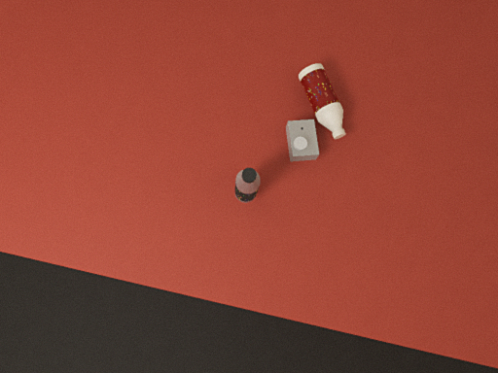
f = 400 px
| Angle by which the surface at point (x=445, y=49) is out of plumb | 90° |
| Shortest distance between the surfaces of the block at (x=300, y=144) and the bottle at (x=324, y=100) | 0.012 m |
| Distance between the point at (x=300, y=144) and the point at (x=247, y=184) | 0.195 m |
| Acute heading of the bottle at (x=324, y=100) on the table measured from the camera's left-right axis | 69° |
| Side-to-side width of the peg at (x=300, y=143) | 0.032 m |
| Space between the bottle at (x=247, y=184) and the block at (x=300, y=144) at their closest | 0.108 m |
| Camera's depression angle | 75° |
